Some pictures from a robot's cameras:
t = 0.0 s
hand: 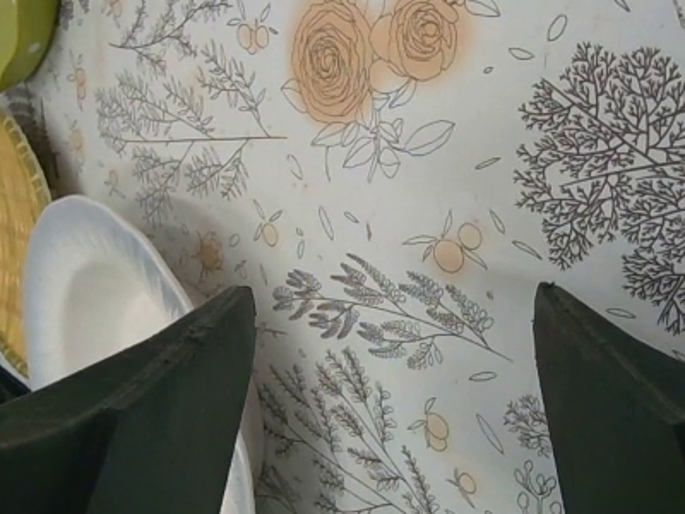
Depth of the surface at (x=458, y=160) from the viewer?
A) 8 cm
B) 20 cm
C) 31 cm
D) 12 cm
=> B) 20 cm
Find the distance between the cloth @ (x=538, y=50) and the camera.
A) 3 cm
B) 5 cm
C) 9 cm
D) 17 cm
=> D) 17 cm
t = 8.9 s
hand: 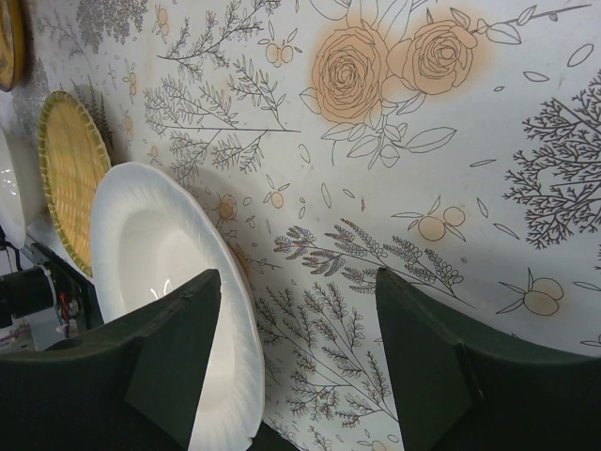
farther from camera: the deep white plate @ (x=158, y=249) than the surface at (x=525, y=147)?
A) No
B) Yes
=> B) Yes
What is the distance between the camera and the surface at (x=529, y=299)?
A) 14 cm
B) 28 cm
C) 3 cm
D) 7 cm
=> A) 14 cm
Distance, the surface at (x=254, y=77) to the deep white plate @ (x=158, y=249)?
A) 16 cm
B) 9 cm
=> A) 16 cm
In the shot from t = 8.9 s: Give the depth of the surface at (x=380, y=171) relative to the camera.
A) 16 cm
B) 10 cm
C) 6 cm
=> A) 16 cm
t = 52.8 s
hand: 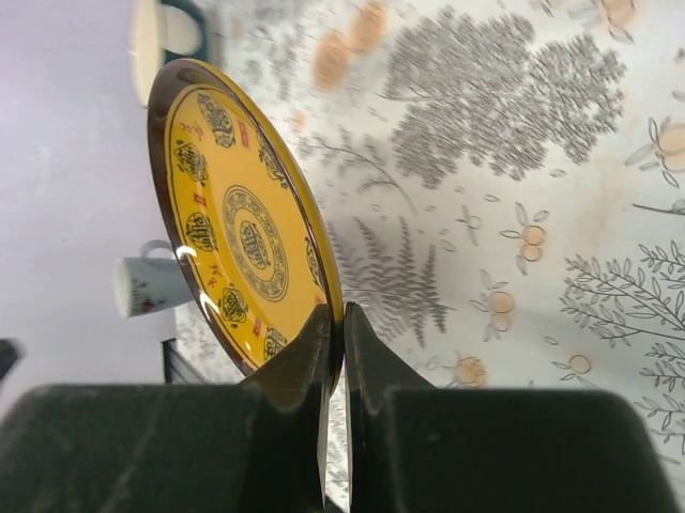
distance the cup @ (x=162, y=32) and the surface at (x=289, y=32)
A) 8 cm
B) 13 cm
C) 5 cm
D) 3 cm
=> B) 13 cm
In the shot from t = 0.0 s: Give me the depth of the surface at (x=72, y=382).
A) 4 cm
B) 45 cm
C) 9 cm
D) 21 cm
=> C) 9 cm
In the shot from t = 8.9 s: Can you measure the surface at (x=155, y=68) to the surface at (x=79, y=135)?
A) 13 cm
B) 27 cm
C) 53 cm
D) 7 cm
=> A) 13 cm
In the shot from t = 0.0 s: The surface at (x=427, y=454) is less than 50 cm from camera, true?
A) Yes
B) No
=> A) Yes
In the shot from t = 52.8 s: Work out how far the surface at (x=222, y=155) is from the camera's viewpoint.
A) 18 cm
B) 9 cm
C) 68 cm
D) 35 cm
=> A) 18 cm
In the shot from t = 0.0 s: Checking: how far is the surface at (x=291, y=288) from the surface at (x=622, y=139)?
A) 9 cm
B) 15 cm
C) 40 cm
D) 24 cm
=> B) 15 cm
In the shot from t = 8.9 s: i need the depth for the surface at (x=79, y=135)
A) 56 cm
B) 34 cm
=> B) 34 cm
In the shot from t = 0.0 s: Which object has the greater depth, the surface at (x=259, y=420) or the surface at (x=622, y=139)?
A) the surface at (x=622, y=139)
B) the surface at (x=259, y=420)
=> B) the surface at (x=259, y=420)
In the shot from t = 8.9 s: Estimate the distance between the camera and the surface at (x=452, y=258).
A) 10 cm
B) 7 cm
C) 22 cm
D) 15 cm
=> D) 15 cm
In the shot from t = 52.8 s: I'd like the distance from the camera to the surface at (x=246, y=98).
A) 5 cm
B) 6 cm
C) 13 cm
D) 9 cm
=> C) 13 cm
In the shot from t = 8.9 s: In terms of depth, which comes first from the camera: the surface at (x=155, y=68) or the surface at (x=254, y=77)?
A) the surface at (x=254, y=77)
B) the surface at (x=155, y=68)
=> A) the surface at (x=254, y=77)
